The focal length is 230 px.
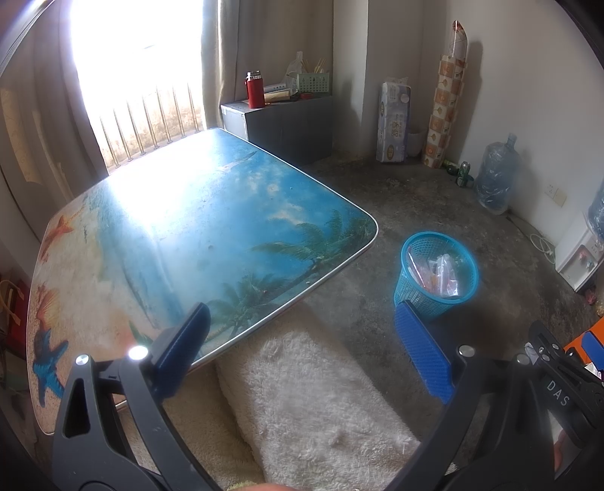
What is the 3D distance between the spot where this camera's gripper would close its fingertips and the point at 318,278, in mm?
112

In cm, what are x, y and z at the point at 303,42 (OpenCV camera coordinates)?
(-0.7, -119.7, 102.6)

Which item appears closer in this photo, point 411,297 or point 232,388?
point 232,388

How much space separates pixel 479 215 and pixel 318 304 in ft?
3.51

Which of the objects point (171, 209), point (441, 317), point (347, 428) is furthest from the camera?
point (441, 317)

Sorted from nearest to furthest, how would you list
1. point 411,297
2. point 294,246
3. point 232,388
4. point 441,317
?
1. point 232,388
2. point 294,246
3. point 411,297
4. point 441,317

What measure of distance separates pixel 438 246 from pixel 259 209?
60.2 centimetres

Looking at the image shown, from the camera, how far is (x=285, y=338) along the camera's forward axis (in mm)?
213

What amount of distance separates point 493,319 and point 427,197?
29.42 inches

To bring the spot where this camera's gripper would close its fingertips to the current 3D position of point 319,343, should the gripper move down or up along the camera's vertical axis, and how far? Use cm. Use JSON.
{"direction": "down", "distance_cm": 6.8}

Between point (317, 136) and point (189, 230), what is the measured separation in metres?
1.18

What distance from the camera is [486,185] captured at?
3.482 ft

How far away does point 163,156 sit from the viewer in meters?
0.48

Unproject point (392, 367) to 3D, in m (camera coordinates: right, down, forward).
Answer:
(0.264, 0.380, 0.586)

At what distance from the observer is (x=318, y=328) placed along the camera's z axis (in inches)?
9.07

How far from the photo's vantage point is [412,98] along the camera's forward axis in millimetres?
1286

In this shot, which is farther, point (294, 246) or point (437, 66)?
point (437, 66)

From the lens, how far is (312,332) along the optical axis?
22.4 cm

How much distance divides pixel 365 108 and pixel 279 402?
4.747 feet

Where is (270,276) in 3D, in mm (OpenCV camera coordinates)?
(-36, 37, 242)

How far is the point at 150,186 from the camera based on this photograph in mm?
385

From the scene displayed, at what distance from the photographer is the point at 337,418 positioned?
156mm

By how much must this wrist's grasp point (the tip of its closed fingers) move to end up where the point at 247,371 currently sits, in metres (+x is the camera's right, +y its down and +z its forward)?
(-0.053, 0.087, 0.058)

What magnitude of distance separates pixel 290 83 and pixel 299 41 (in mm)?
322

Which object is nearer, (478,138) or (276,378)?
(276,378)

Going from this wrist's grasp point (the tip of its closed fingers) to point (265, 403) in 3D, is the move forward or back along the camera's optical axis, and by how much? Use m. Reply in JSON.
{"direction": "forward", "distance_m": 0.037}

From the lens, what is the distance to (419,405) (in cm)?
49.1
